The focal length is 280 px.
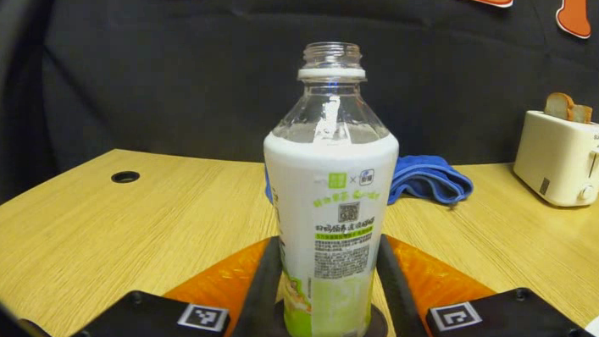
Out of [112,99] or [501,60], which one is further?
[112,99]

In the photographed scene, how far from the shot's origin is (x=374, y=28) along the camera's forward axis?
1.209 ft

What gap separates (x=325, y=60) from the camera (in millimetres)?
95

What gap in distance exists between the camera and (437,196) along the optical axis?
36.8 cm

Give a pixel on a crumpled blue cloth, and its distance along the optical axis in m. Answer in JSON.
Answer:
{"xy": [428, 177], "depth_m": 0.370}

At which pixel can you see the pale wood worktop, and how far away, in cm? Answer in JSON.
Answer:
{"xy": [124, 229], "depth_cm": 28.1}

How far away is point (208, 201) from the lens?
0.379 m

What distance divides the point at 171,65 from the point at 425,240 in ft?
1.709

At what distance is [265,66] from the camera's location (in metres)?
0.423

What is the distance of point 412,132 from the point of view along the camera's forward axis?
18.43 inches

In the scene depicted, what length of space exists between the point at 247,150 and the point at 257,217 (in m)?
0.208

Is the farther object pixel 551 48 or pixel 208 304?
pixel 551 48

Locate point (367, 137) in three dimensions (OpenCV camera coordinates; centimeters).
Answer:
(2.4, -1.2, 9.4)

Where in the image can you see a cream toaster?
[564, 157]

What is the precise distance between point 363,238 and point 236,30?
43.3 centimetres

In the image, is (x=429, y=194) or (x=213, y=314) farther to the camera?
(x=429, y=194)

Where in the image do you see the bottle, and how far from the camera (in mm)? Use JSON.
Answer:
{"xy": [331, 196], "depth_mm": 96}

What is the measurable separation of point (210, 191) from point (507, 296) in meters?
0.401

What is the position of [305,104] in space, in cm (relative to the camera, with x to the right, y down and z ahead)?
(0.2, -2.8, 10.2)

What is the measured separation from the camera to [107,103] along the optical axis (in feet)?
1.612

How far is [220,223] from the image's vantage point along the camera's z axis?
0.324 metres
